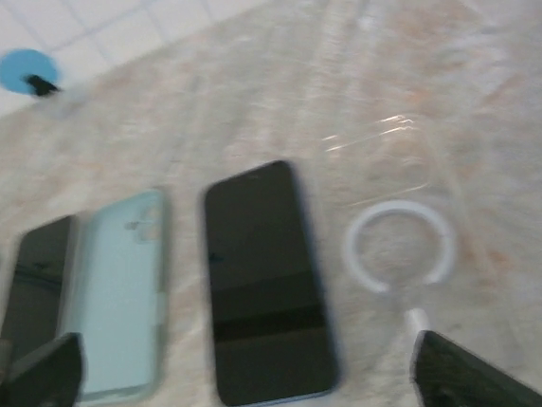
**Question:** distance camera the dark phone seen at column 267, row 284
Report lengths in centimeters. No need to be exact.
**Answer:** About 21 centimeters

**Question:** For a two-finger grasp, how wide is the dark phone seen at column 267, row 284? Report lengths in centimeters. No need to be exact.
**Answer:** About 7 centimeters

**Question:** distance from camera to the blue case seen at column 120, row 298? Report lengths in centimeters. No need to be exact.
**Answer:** About 26 centimeters

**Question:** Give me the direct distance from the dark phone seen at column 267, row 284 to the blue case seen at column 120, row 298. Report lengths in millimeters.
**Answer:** About 114 millimeters

